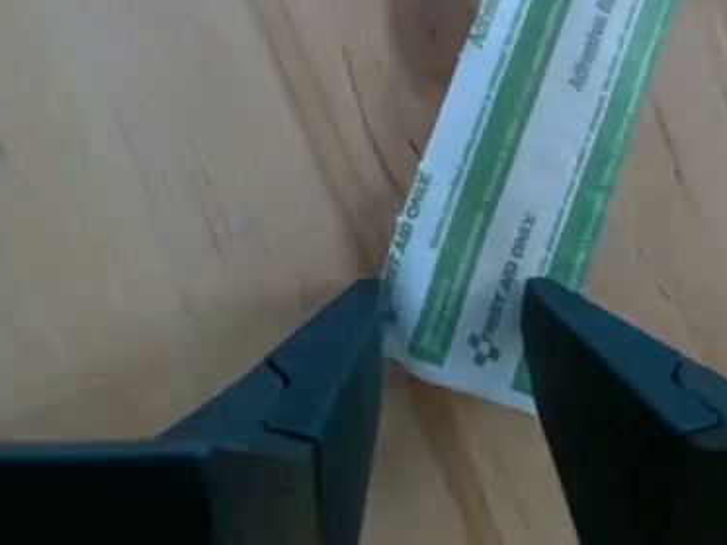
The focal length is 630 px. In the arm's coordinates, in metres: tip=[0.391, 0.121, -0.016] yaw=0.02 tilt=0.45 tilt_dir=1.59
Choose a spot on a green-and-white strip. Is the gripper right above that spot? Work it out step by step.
Green-and-white strip: at (546, 116)
Spot straight below the gripper: (463, 302)
Offset right in the image ≈ 0.013 m
Offset up in the image ≈ 0.030 m
Image right, in the arm's axes = (cos(yaw), sin(yaw)) = (cos(0.02), sin(0.02)) = (1.000, 0.020)
Image up, in the arm's axes = (-sin(yaw), cos(yaw)) = (-0.020, 1.000)
Move = offset right × image right + offset up × image up = 0.013 × (1.000, 0.020) + 0.030 × (-0.020, 1.000) = (0.012, 0.030) m
New position = tip + move = (0.391, 0.121) + (0.012, 0.030) = (0.403, 0.151) m
Length of the move = √(0.012² + 0.030²) = 0.032 m
Lined up (within 0.02 m)? 0.032 ≥ 0.02, so no
